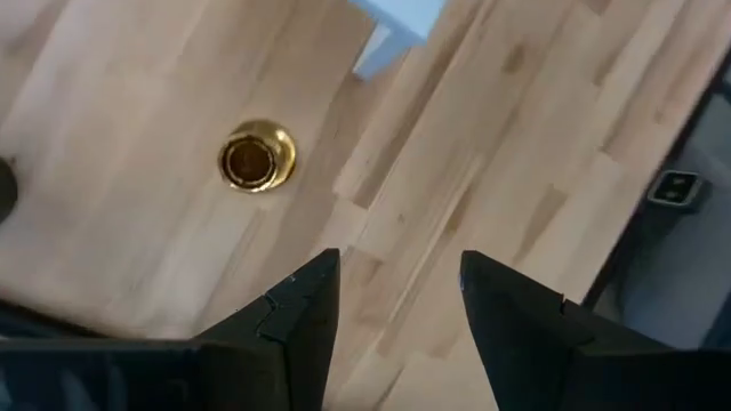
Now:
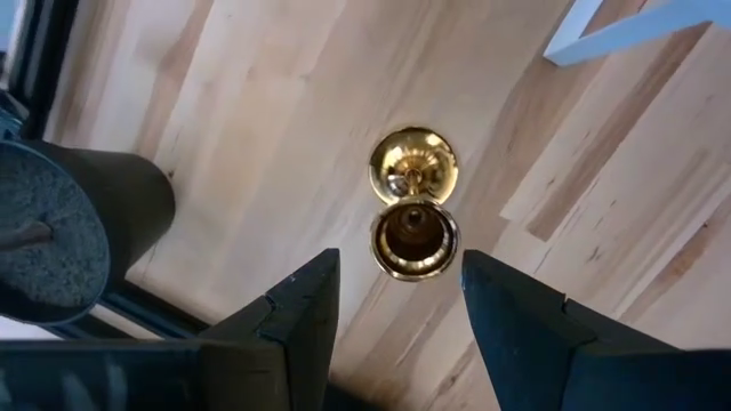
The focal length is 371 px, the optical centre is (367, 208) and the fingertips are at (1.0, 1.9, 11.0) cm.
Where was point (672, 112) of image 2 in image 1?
[438, 114]
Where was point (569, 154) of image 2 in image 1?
[377, 143]
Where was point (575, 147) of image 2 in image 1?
[380, 138]
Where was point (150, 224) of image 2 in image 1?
out of view
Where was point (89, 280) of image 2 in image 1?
out of view
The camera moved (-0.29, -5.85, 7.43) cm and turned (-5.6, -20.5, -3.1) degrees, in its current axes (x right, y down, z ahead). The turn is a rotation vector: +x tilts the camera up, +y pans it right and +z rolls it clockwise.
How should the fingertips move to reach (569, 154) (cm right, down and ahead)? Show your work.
Match in image 1: (377, 143)
Lens distortion: small
With the camera's turn undone = (377, 143) rotated by (5.6, 20.5, 3.1) degrees = (524, 102)
Parallax in y = 102 - 154 = -52 px
Pixels from centre = 102 - 208 = -106 px
Depth = (focal length * move down - pixels from centre * move ahead) / parallax = (371 * (-5.85) - (-106) * 7.43) / (-52) = (-2170.35 - (-787.58)) / (-52) = -1382.77 / (-52) = 26.6 cm
Right of the camera = (x - centre x) * depth / focal length = (569 - 367) * 26.6 / 371 = 14.5 cm
Down from the camera = (y - centre y) * depth / focal length = (154 - 208) * 26.6 / 371 = -3.9 cm
From the fingertips = (right, down, depth) - fingertips = (14.5, -3.9, 26.6) - (1.0, 1.9, 11.0) = (13.5, -5.8, 15.6) cm
Is that point where the fingertips would close? no
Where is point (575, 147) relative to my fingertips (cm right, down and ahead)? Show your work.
Match in image 1: (380, 138)
Lens distortion: small
With the camera's turn undone = (380, 138) rotated by (5.6, 20.5, 3.1) degrees = (528, 96)
Parallax in y = 96 - 147 = -51 px
Pixels from centre = 96 - 208 = -112 px
Depth = (focal length * move down - pixels from centre * move ahead) / parallax = (371 * (-5.85) - (-112) * 7.43) / (-51) = (-2170.35 - (-832.16)) / (-51) = -1338.19 / (-51) = 26.2 cm
Right of the camera = (x - centre x) * depth / focal length = (575 - 367) * 26.2 / 371 = 14.7 cm
Down from the camera = (y - centre y) * depth / focal length = (147 - 208) * 26.2 / 371 = -4.3 cm
From the fingertips = (right, down, depth) - fingertips = (14.7, -4.3, 26.2) - (1.0, 1.9, 11.0) = (13.7, -6.2, 15.2) cm
Is that point where the fingertips would close? no
